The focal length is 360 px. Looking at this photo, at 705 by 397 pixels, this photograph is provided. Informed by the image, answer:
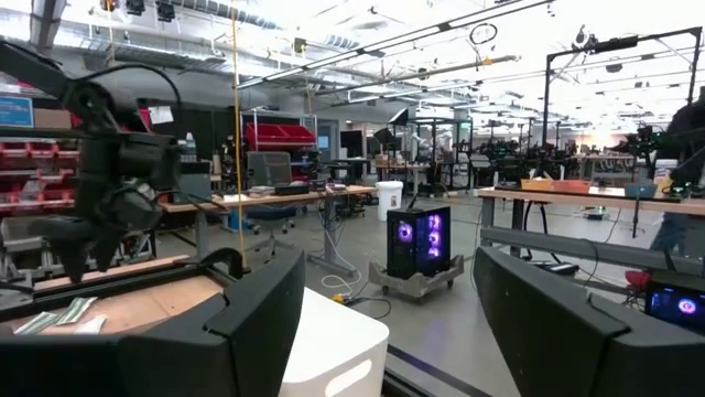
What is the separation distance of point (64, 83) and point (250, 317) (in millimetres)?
602

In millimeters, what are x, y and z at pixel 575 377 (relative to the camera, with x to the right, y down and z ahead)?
(40, 32, 64)

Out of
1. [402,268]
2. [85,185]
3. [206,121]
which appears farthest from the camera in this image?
[206,121]

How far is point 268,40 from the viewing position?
464.1 cm

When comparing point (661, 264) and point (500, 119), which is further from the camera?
point (500, 119)

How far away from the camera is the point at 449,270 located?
2480mm

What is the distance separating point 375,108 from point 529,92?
217.0cm

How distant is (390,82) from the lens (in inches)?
200.16

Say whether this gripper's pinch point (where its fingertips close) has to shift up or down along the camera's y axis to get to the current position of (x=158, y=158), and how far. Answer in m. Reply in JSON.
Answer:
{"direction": "up", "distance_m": 0.076}

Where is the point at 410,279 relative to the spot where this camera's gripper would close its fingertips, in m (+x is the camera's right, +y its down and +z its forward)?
(0.357, 0.498, 2.205)

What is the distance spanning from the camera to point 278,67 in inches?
192.36

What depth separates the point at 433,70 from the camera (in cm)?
494.9

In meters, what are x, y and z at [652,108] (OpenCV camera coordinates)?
(3.622, -1.104, 4.274)

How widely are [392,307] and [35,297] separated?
1954 mm

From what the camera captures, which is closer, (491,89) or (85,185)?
(85,185)

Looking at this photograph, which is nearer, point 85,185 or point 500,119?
point 85,185

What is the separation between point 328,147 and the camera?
4.935m

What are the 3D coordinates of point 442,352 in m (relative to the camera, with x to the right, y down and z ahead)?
(0.451, 0.775, 1.809)

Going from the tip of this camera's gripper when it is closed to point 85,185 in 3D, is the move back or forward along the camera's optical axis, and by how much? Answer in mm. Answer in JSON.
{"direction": "forward", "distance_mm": 364}

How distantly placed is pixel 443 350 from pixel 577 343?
196.5 centimetres

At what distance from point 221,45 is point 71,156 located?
3.290 m

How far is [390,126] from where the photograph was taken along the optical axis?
4.790 m

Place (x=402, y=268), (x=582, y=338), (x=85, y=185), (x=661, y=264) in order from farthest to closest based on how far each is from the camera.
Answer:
(x=402, y=268)
(x=661, y=264)
(x=85, y=185)
(x=582, y=338)

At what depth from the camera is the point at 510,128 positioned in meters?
4.978

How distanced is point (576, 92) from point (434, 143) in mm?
1783

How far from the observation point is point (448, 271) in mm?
2457

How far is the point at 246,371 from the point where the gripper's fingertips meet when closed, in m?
0.056
